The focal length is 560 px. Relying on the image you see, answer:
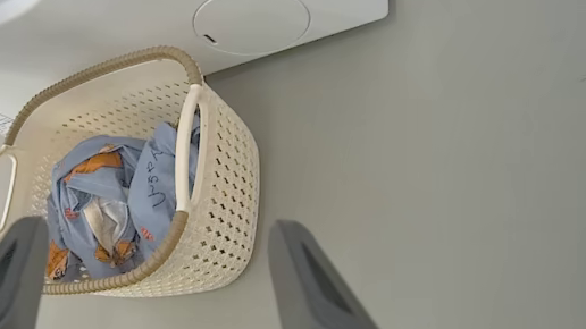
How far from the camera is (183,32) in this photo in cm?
52.6

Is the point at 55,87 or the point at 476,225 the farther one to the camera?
the point at 55,87

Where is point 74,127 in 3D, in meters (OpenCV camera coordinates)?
(-0.245, -0.041, 0.608)

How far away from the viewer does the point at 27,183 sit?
23.14 inches

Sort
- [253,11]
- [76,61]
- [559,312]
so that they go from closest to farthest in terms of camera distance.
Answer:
[559,312] < [253,11] < [76,61]

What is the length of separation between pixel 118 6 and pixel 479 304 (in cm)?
36.9

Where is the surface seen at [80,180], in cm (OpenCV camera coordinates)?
(-20.0, 1.7, 51.1)

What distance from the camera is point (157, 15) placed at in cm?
50.0

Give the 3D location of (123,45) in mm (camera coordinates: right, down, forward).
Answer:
(-168, -120, 548)

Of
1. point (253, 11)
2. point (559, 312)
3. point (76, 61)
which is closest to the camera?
point (559, 312)

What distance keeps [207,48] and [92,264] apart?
0.819 feet

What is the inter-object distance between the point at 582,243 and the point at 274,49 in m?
0.289

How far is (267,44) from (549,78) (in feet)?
0.741

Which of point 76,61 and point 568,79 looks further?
point 76,61

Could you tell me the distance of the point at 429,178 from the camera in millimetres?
481

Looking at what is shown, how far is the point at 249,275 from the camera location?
1.724 feet

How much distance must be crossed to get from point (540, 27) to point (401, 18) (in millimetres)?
112

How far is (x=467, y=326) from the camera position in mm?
430

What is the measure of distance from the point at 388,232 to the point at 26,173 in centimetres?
38.4

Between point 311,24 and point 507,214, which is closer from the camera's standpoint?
point 507,214

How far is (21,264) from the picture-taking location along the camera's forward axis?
0.084m

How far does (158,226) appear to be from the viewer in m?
0.477

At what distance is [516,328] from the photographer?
1.364ft
